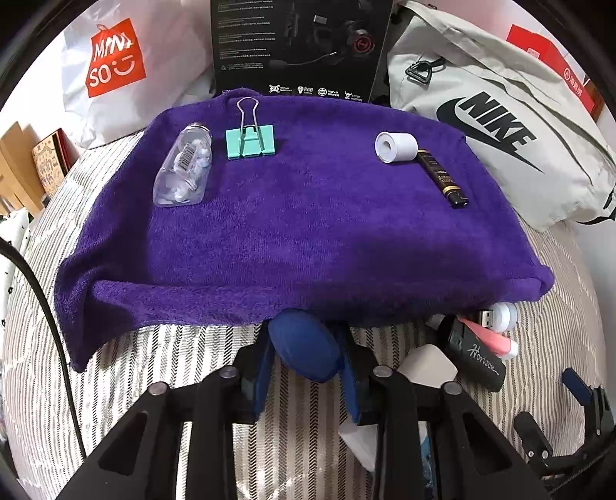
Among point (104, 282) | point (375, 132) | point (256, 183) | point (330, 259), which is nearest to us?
point (104, 282)

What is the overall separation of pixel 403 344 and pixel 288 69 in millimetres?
318

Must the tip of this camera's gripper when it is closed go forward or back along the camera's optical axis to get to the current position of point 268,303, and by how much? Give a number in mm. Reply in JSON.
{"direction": "back", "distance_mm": 33}

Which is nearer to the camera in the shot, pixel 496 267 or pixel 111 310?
pixel 111 310

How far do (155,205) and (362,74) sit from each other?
0.934 ft

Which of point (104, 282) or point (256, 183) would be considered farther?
point (256, 183)

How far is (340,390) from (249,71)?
345mm

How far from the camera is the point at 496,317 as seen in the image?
0.396 feet

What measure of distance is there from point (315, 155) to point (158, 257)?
0.504ft

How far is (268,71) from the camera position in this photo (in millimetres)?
221

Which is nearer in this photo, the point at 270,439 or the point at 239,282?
the point at 270,439

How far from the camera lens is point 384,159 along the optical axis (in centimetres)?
19.6

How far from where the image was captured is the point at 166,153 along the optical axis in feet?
0.582

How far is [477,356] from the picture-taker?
10.3cm

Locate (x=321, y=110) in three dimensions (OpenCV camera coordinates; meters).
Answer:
(0.018, -0.158, 0.200)

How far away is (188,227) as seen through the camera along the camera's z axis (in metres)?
0.149

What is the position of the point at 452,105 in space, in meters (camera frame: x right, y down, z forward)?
(0.174, -0.190, 0.188)

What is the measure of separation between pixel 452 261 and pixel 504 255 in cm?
6.2

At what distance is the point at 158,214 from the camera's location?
0.154 meters

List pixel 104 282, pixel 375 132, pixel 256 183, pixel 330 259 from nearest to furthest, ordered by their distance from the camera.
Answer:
1. pixel 104 282
2. pixel 330 259
3. pixel 256 183
4. pixel 375 132

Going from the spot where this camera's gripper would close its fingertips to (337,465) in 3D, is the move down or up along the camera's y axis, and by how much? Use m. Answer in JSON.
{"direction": "down", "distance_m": 0.071}

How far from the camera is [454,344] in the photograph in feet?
0.334

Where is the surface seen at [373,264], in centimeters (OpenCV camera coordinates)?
(4.4, -0.1, 14.6)

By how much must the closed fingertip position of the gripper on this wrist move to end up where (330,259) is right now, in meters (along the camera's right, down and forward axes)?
(0.017, -0.039, 0.015)

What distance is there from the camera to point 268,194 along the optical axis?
16.7 cm

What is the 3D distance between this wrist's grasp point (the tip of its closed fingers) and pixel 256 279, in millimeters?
39

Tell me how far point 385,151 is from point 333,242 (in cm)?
11.4
